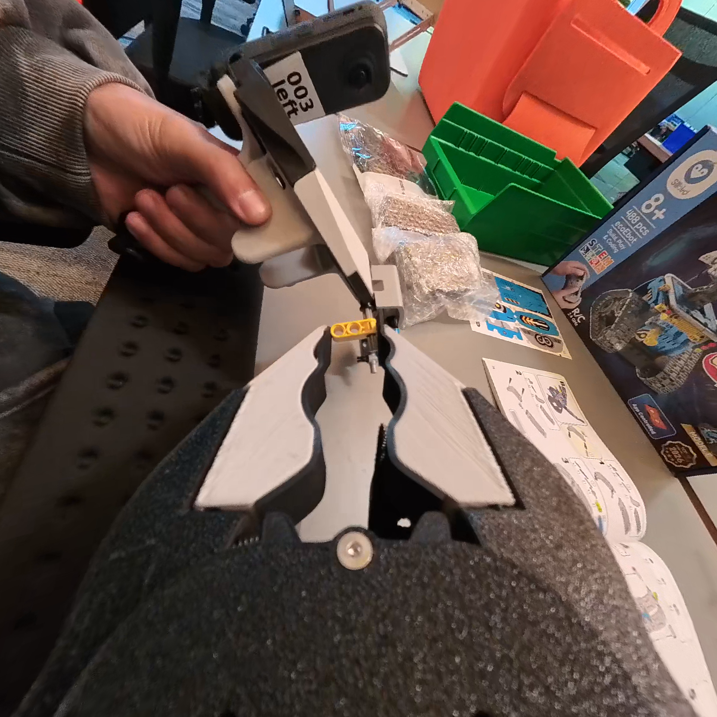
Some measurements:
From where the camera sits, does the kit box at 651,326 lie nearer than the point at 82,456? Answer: nope
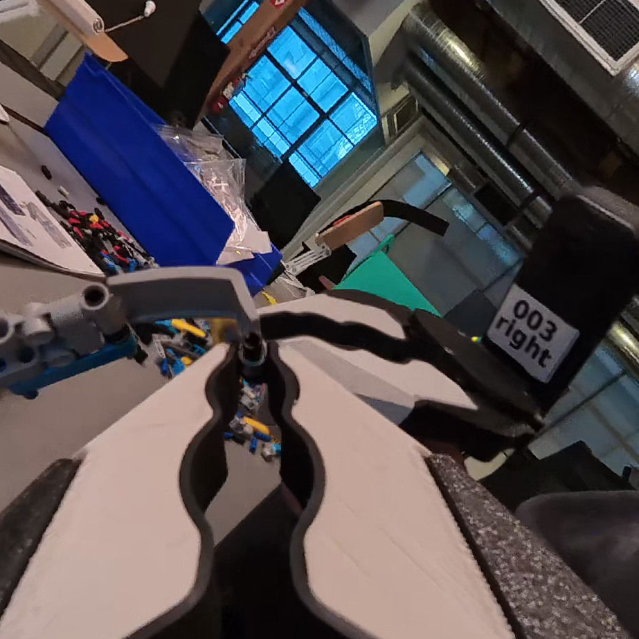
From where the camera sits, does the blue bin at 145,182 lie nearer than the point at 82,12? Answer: nope
